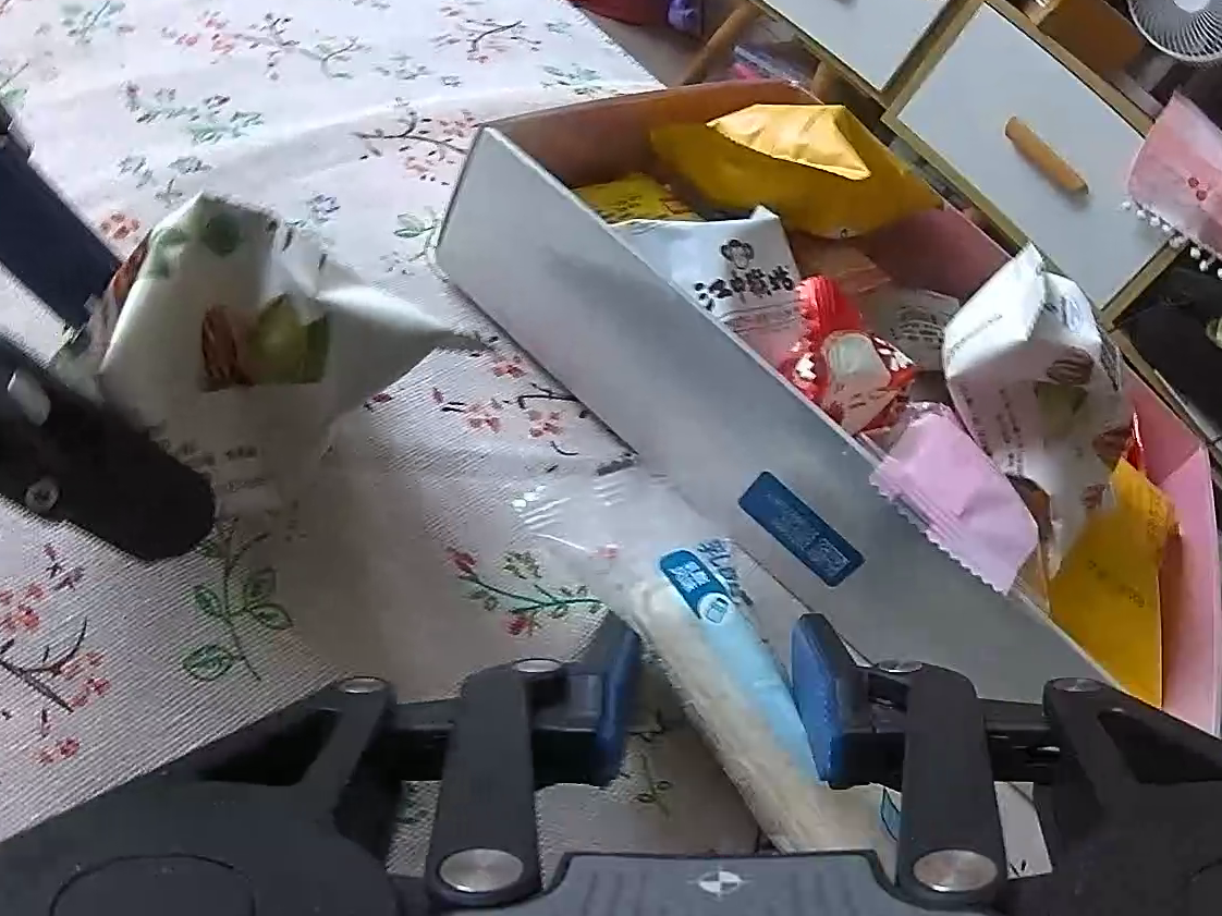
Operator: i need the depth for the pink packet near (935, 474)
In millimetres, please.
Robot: ~174 millimetres
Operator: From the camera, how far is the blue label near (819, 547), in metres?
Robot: ~0.186 metres
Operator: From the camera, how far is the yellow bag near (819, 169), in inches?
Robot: ~9.1 inches
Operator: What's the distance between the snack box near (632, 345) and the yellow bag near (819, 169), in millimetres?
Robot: ~87 millimetres
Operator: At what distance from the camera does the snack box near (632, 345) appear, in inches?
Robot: ~7.4 inches
